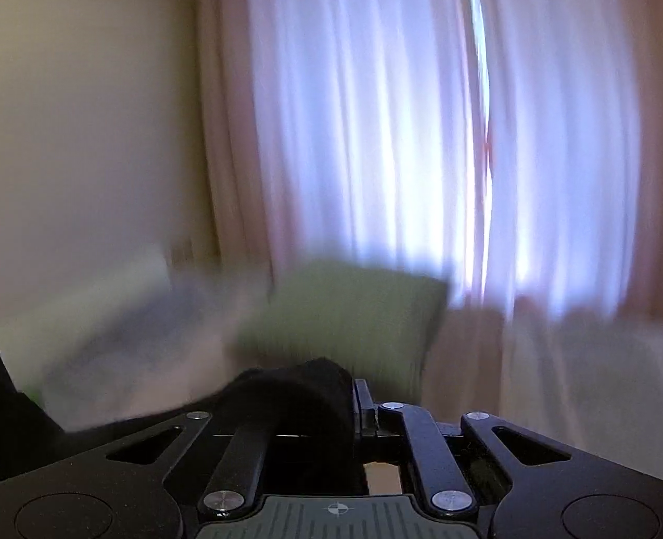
(1) Tell me whether the spot at pixel 375,537 is closer to the camera than the spot at pixel 175,327.
[A] Yes
[B] No
Solution: [A] Yes
(2) Tell me how much more distant the spot at pixel 566,140 is than the spot at pixel 412,442.
[A] 2906 mm
[B] 1186 mm
[C] 1857 mm
Solution: [B] 1186 mm
(3) The spot at pixel 455,105 — depth?
[A] 2306 mm
[B] 1383 mm
Solution: [B] 1383 mm
(4) Using depth, how far is the spot at pixel 12,311 from the spot at pixel 117,303?
[A] 248 mm
[B] 447 mm
Solution: [B] 447 mm
(5) Where along the depth axis is the spot at pixel 117,303, counting from the camera?
[A] 759 mm
[B] 431 mm
[C] 245 mm
[D] 1336 mm
Solution: [D] 1336 mm
